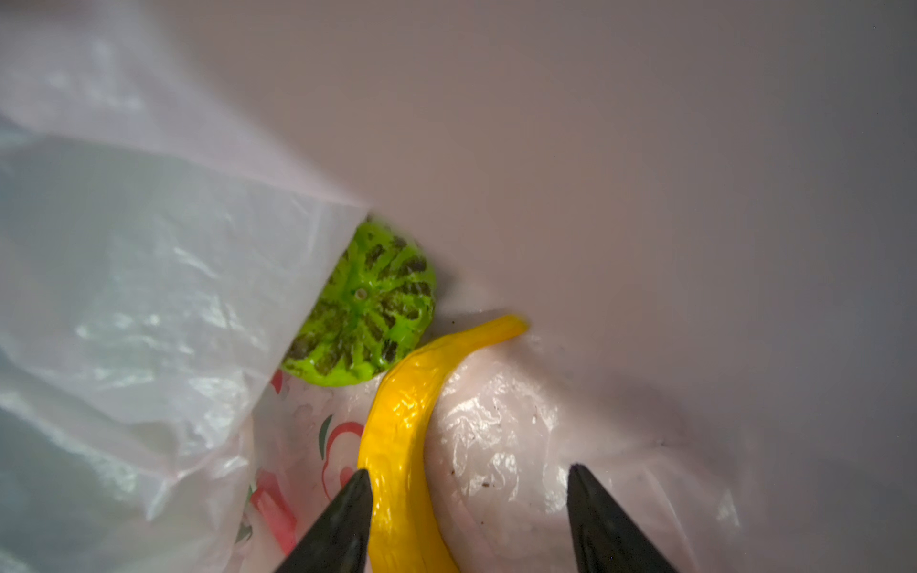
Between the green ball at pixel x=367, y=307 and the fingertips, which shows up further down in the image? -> The fingertips
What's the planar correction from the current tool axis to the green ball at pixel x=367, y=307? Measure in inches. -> Left by 1.6 inches / up by 0.8 inches
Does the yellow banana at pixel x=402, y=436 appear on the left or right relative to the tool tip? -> Left
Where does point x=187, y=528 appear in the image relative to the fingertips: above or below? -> Below
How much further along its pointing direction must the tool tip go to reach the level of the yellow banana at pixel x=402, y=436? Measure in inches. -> 1.6 inches
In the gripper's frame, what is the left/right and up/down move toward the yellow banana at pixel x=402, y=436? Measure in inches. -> Left by 1.0 inches / down by 1.1 inches
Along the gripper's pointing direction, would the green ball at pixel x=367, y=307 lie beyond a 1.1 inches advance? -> Yes
